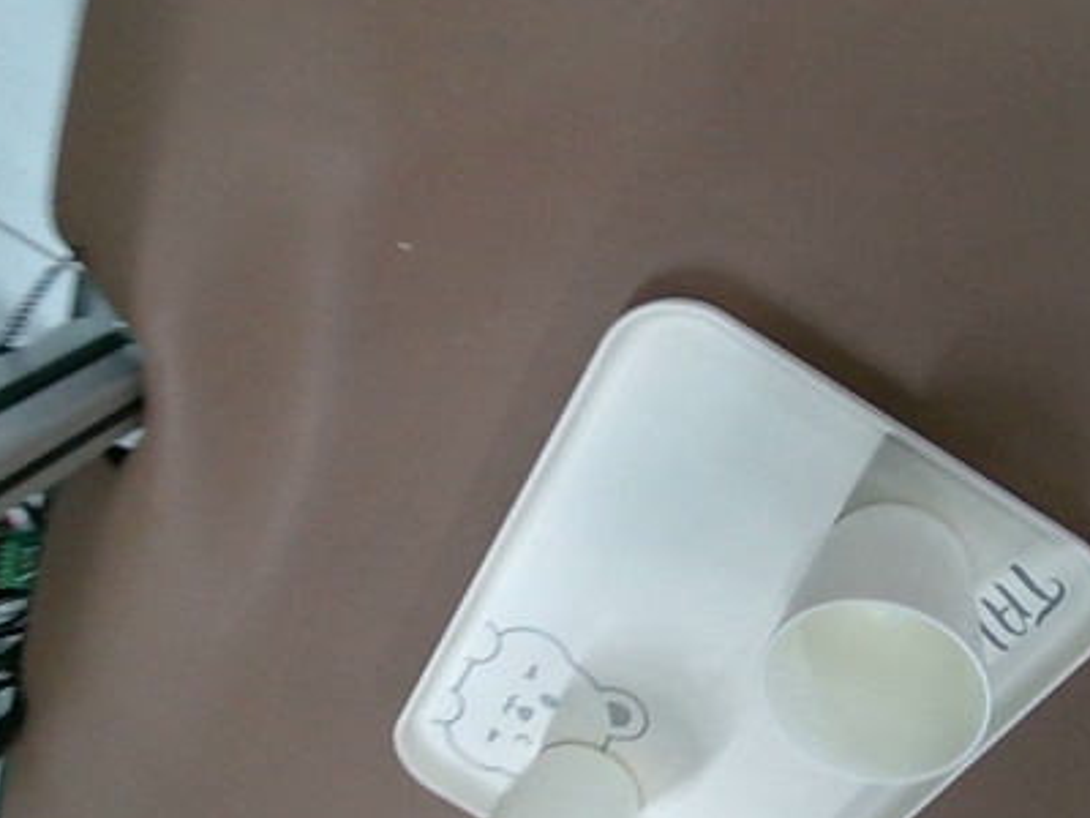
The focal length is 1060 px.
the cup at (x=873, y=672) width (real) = 71 mm
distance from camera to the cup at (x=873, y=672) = 370 mm
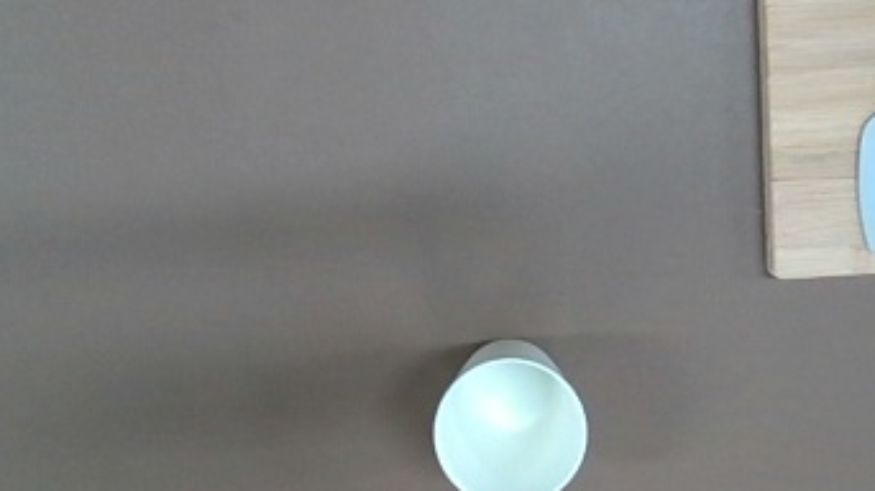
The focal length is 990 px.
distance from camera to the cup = 551 mm
